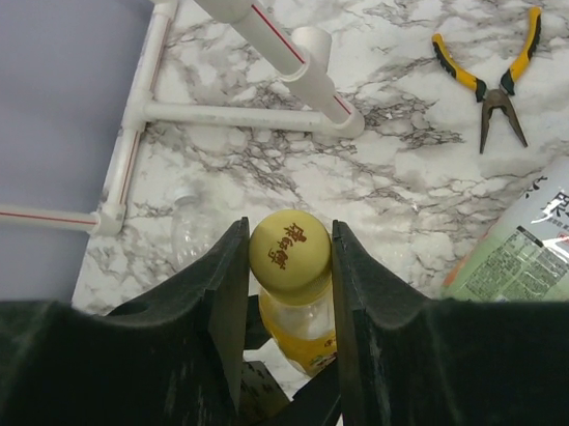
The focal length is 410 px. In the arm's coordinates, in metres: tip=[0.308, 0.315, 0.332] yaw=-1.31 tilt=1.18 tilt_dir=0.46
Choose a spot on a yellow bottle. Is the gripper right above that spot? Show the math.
Yellow bottle: at (290, 242)
Where the gripper would land: (295, 233)
Gap right in the image ≈ 0.003 m
Gap up in the image ≈ -0.005 m
Image right, in the arm's axes = (cos(yaw), sin(yaw)) = (cos(-1.31), sin(-1.31)) = (0.258, -0.966)
Image up, in the arm's axes = (-sin(yaw), cos(yaw)) = (0.966, 0.258)
Move = gap right * image right + gap up * image up = 0.003 * (0.258, -0.966) + (-0.005) * (0.966, 0.258) = (-0.004, -0.004) m
New position = tip + move = (0.308, 0.315) + (-0.004, -0.004) = (0.304, 0.311) m
Distance to move = sqrt((-0.004)^2 + (-0.004)^2) = 0.006 m
Lined up (within 0.02 m)? 0.006 < 0.02, so yes
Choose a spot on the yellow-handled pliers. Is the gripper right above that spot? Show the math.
Yellow-handled pliers: at (495, 98)
Where the gripper would land: (295, 233)
Gap right in the image ≈ 0.075 m
Gap up in the image ≈ 0.170 m
Image right, in the arm's axes = (cos(yaw), sin(yaw)) = (cos(-1.31), sin(-1.31)) = (0.258, -0.966)
Image up, in the arm's axes = (-sin(yaw), cos(yaw)) = (0.966, 0.258)
Move = gap right * image right + gap up * image up = 0.075 * (0.258, -0.966) + 0.170 * (0.966, 0.258) = (0.184, -0.029) m
New position = tip + move = (0.308, 0.315) + (0.184, -0.029) = (0.492, 0.286) m
Distance to move = sqrt(0.184^2 + (-0.029)^2) = 0.186 m
Lined up (within 0.02 m)? 0.186 >= 0.02, so no
